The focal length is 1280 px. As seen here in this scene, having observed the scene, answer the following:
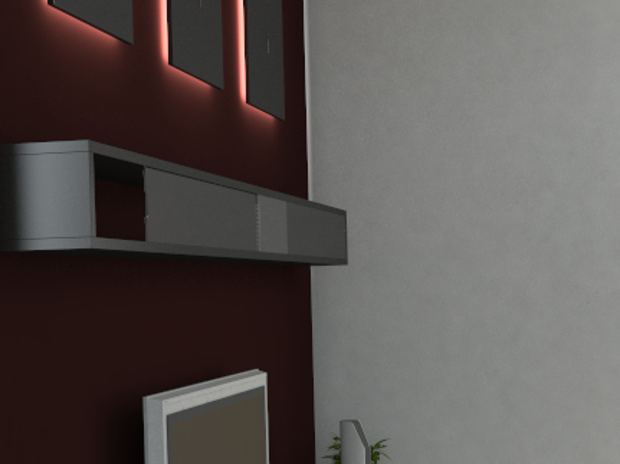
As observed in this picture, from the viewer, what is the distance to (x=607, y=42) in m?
7.18

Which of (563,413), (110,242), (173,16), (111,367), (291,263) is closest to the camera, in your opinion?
(110,242)

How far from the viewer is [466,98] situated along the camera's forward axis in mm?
7344

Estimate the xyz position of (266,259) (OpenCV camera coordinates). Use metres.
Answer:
(-0.18, 0.12, 5.37)

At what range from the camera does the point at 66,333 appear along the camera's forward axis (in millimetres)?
4102

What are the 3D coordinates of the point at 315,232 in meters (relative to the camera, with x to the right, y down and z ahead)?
(0.03, 0.00, 6.31)

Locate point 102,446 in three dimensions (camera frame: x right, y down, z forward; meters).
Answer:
(-0.71, 0.73, 4.34)

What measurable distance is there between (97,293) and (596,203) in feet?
12.0

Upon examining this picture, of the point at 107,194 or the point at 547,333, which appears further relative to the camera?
the point at 547,333

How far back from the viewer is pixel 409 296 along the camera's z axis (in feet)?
24.2

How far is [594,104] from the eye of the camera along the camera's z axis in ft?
23.6

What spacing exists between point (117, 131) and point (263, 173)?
6.58 feet

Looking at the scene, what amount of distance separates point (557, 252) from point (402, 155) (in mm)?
1051

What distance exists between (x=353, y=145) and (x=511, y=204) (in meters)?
0.98

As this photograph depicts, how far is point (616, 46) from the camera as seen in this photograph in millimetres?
7168

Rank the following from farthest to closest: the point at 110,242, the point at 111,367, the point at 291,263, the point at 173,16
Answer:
the point at 291,263
the point at 173,16
the point at 111,367
the point at 110,242

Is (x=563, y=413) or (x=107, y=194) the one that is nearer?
(x=107, y=194)

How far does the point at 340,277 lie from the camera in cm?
747

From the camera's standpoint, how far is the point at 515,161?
7267 millimetres

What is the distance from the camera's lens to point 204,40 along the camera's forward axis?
549 cm

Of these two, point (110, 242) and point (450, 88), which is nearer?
point (110, 242)

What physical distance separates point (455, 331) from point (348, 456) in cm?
118

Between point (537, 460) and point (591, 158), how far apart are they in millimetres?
1735
